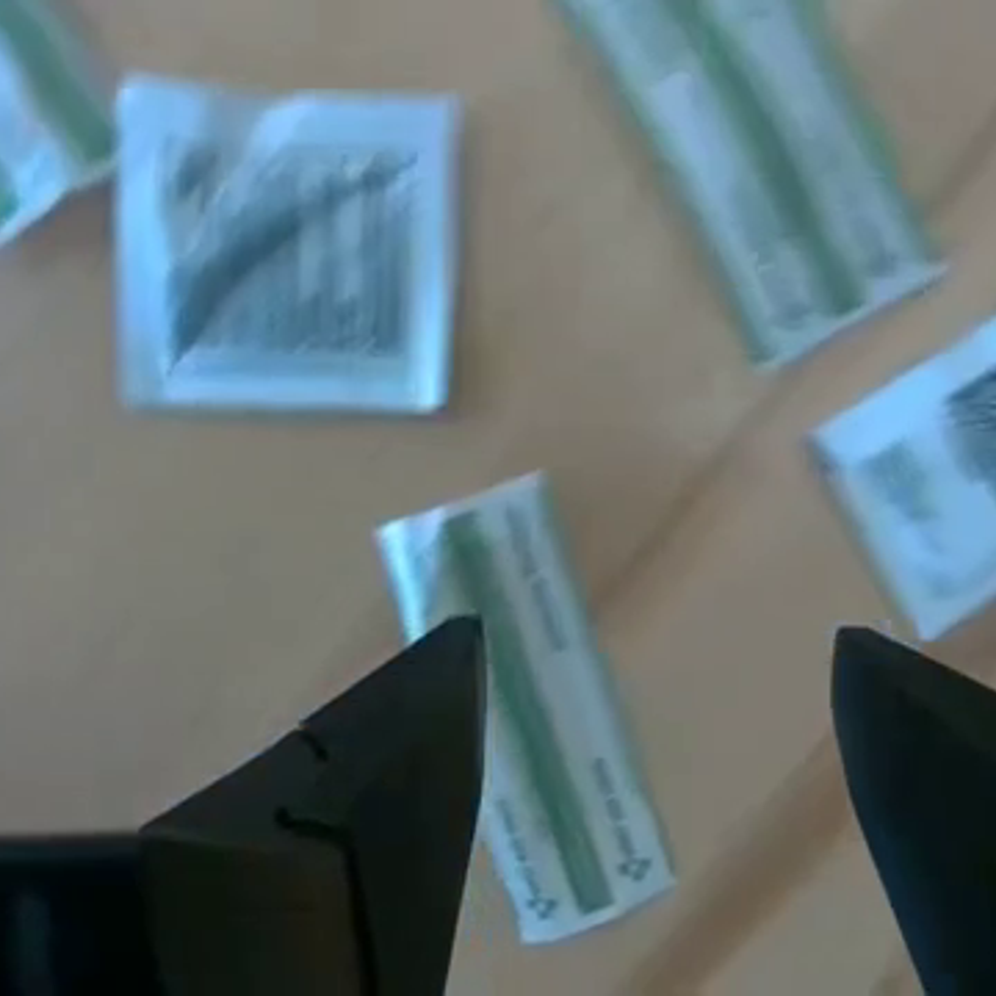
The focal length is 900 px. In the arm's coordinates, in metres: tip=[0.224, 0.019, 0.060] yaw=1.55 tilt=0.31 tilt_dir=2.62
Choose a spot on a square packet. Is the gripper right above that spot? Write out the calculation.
Square packet: at (978, 460)
Going straight down, the gripper lands at: (593, 580)
Gap right in the picture ≈ 0.077 m
Gap up in the picture ≈ 0.023 m
Picture right, in the arm's axes = (cos(yaw), sin(yaw)) = (cos(1.55), sin(1.55)) = (0.021, 1.000)
Picture up, in the arm's axes = (-sin(yaw), cos(yaw)) = (-1.000, 0.021)
Move = gap right · picture right + gap up · picture up = 0.077 · (0.021, 1.000) + 0.023 · (-1.000, 0.021) = (-0.021, 0.077) m
Goal = tip + move = (0.224, 0.019) + (-0.021, 0.077) = (0.203, 0.096) m
Length of the move = √((-0.021)² + 0.077²) = 0.080 m
Lined up (within 0.02 m)? 0.080 ≥ 0.02, so no
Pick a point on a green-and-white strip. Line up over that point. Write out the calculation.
Green-and-white strip: at (474, 554)
Going straight down, the gripper lands at: (593, 580)
Gap right in the picture ≈ -0.022 m
Gap up in the picture ≈ 0.006 m
Picture right, in the arm's axes = (cos(yaw), sin(yaw)) = (cos(1.55), sin(1.55)) = (0.021, 1.000)
Picture up, in the arm's axes = (-sin(yaw), cos(yaw)) = (-1.000, 0.021)
Move = gap right · picture right + gap up · picture up = -0.022 · (0.021, 1.000) + 0.006 · (-1.000, 0.021) = (-0.006, -0.022) m
Goal = tip + move = (0.224, 0.019) + (-0.006, -0.022) = (0.218, -0.003) m
Length of the move = √((-0.006)² + (-0.022)²) = 0.023 m
Lined up to begin with (within 0.02 m)? 0.023 ≥ 0.02, so no
